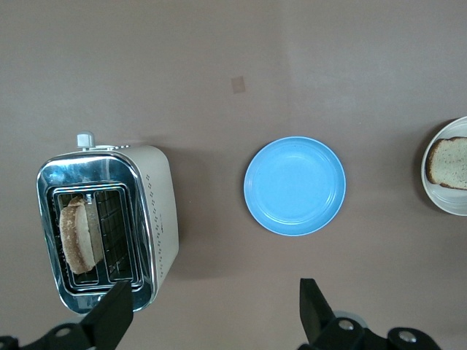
### On which side of the toaster, left or right as the camera sees it, should a brace go so it doesn't tip when the gripper pulls it sideways?
right

### Would you be wrong to say the toaster is in neither the centre nor the left of the picture?
yes

